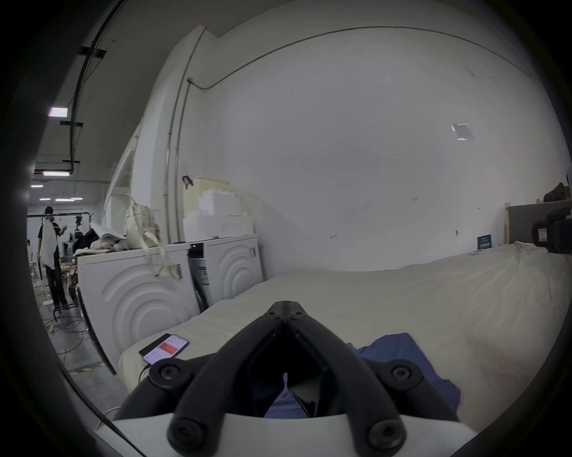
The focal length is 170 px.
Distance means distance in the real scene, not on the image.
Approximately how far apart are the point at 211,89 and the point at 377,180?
8.519 feet

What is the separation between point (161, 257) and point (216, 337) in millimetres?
425

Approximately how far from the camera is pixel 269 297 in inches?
32.22

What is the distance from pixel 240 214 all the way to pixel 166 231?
0.844 m

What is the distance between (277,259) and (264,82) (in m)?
1.919

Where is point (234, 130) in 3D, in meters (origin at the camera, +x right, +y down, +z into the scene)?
(-0.572, -1.081, 1.598)

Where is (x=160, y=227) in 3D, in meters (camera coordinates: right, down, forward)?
(-1.227, -0.013, 1.353)

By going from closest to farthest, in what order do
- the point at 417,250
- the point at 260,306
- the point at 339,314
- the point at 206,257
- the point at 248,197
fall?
1. the point at 339,314
2. the point at 260,306
3. the point at 206,257
4. the point at 417,250
5. the point at 248,197

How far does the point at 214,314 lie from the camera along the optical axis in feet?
2.064

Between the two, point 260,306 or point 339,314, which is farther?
point 260,306

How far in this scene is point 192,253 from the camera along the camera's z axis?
885mm

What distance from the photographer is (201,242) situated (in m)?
0.876

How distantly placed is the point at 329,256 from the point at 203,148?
76.14 inches

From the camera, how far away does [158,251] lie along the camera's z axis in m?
0.602

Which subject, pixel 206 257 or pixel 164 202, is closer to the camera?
pixel 206 257

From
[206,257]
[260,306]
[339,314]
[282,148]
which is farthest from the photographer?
[282,148]

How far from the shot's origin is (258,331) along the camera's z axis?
0.072 metres

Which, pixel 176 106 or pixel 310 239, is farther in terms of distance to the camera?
pixel 176 106

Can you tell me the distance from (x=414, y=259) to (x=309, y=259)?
804mm

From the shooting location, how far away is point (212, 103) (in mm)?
1767

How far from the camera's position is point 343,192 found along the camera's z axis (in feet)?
3.869

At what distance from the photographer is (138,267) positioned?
503mm

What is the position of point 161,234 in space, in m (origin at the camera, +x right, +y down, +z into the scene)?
(-1.215, 0.048, 1.363)
